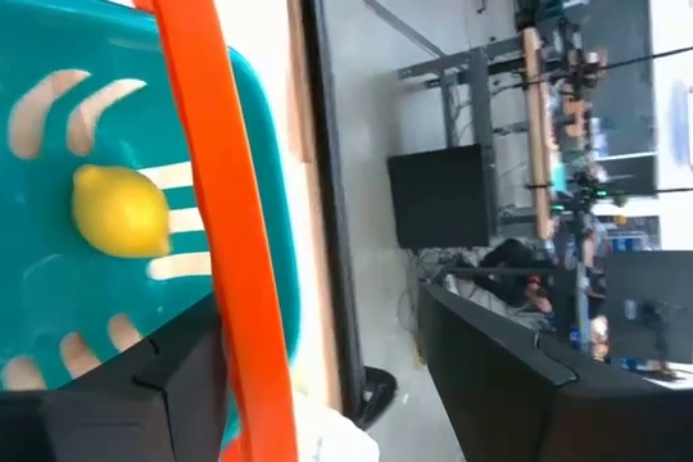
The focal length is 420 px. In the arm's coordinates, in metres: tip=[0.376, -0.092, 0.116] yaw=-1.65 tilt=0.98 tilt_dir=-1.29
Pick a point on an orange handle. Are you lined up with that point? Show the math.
Orange handle: at (229, 220)
Where the gripper would land, going straight down: (49, 254)
Offset right in the image ≈ -0.038 m (as if seen from straight overhead; perspective puts the point's pixel right of the landing spot)
Offset up in the image ≈ 0.022 m
Image right, in the arm's axes = (cos(yaw), sin(yaw)) = (cos(-1.65), sin(-1.65)) = (-0.079, -0.997)
Image up, in the arm's axes = (-sin(yaw), cos(yaw)) = (0.997, -0.079)
Move = offset right * image right + offset up * image up = -0.038 * (-0.079, -0.997) + 0.022 * (0.997, -0.079) = (0.025, 0.036) m
Goal = tip + move = (0.376, -0.092) + (0.025, 0.036) = (0.401, -0.056) m
Length of the move = sqrt(0.025^2 + 0.036^2) = 0.044 m
Lined up (within 0.02 m)? 0.044 >= 0.02, so no
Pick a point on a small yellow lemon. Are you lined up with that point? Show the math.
Small yellow lemon: at (119, 211)
Where the gripper would land, going straight down: (49, 254)
Offset right in the image ≈ 0.012 m
Offset up in the image ≈ 0.022 m
Image right, in the arm's axes = (cos(yaw), sin(yaw)) = (cos(-1.65), sin(-1.65)) = (-0.079, -0.997)
Image up, in the arm's axes = (-sin(yaw), cos(yaw)) = (0.997, -0.079)
Move = offset right * image right + offset up * image up = 0.012 * (-0.079, -0.997) + 0.022 * (0.997, -0.079) = (0.021, -0.014) m
Goal = tip + move = (0.376, -0.092) + (0.021, -0.014) = (0.397, -0.106) m
Length of the move = sqrt(0.021^2 + (-0.014)^2) = 0.025 m
Lined up (within 0.02 m)? 0.025 >= 0.02, so no
